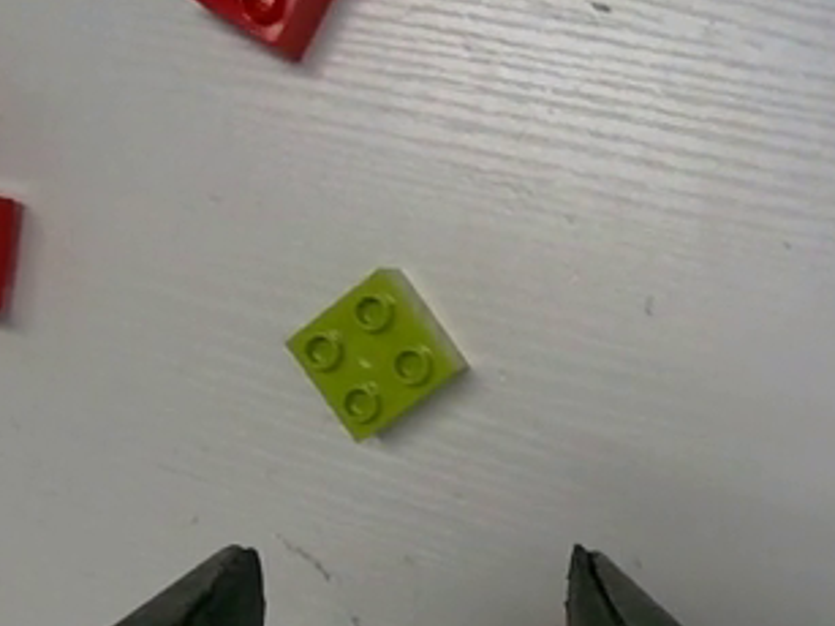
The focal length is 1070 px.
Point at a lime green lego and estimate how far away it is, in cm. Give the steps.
Location: (376, 355)
Endpoints: (320, 393), (430, 313)
Size in the image = √((430 - 320)² + (393 - 313)²) = 136 px
Physical size ≈ 3.4 cm
Depth = focal length × physical size / size in the image = 1070 × 3.4 / 136 = 26.8 cm
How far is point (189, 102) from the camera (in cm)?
28.2
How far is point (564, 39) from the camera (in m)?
0.26
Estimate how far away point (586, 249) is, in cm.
27.0
